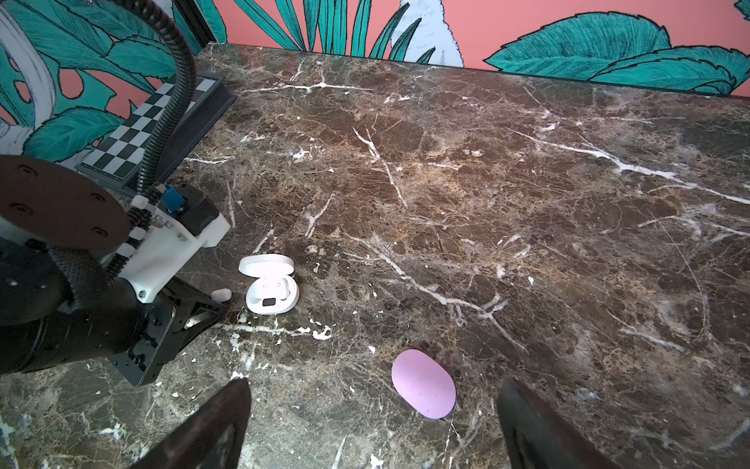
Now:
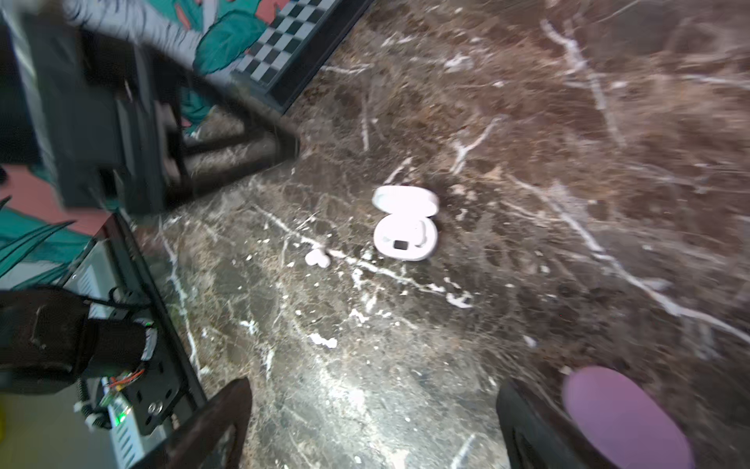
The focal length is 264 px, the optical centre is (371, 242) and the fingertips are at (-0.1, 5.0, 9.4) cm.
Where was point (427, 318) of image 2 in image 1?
[300, 357]
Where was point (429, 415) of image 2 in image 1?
[309, 439]
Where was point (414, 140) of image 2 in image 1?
[274, 215]
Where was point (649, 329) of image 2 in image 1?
[434, 317]
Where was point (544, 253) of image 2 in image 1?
[373, 283]
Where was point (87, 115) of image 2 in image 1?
out of view
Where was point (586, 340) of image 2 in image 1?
[404, 336]
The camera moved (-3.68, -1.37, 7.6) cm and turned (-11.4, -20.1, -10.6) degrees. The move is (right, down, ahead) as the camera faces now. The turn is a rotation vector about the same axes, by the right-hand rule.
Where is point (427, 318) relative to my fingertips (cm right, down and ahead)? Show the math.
In image 1: (300, 357)
Lens distortion: small
Corrected for the turn = (300, 357) rotated by (11.4, 20.1, 10.6) degrees = (382, 290)
Shift in x = 382 - 427 = -45 px
Pixels from centre = 382 - 371 = 11 px
Depth = (focal length * move right - pixels from centre * move ahead) / shift = (264 * (-3.68) - 11 * 7.6) / (-45) = (-971.52 - 83.6) / (-45) = -1055.12 / (-45) = 23.4 cm
Right of the camera ~ 5.0 cm
Down from the camera ~ 6.3 cm
Offset = (right, down, depth) - fingertips = (5.0, 6.3, 23.4) - (-0.1, 5.0, 9.4) = (5.1, 1.3, 14.0) cm
Between the fingers? no
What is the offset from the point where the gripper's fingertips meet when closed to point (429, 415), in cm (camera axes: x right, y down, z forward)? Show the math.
In image 1: (309, 439)
Lens distortion: small
Corrected for the turn = (309, 439) rotated by (11.4, 20.1, 10.6) degrees = (378, 357)
Shift in y = 357 - 415 = -58 px
Pixels from centre = 357 - 242 = 115 px
Depth = (focal length * move down - pixels from centre * move ahead) / shift = (264 * (-1.37) - 115 * 7.6) / (-58) = (-361.68 - 874) / (-58) = -1235.68 / (-58) = 21.3 cm
Right of the camera ~ 4.7 cm
Down from the camera ~ 13.0 cm
Offset = (right, down, depth) - fingertips = (4.7, 13.0, 21.3) - (-0.1, 5.0, 9.4) = (4.8, 8.0, 11.9) cm
Between the fingers? no
